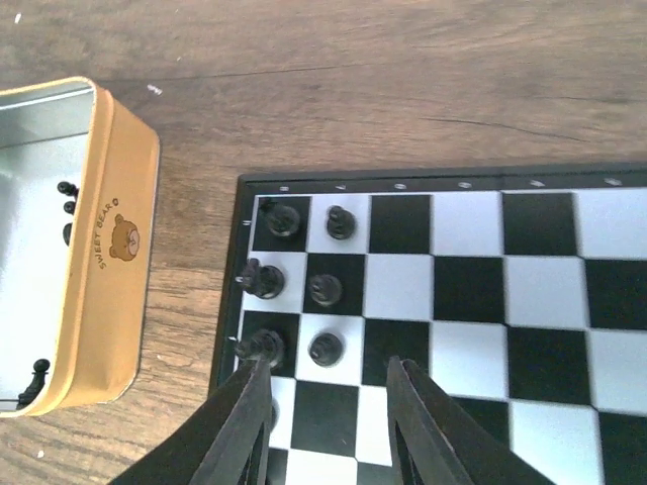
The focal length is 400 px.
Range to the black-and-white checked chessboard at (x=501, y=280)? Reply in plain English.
The black-and-white checked chessboard at (x=501, y=280) lies at roughly 18.0 cm from the camera.
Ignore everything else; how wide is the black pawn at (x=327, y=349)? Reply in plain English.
The black pawn at (x=327, y=349) is roughly 1.5 cm across.
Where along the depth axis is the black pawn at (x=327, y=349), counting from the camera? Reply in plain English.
The range from the camera to the black pawn at (x=327, y=349) is 18.5 cm.
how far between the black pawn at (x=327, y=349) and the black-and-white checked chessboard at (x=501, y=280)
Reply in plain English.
From the black pawn at (x=327, y=349) to the black-and-white checked chessboard at (x=501, y=280) it is 8.7 cm.
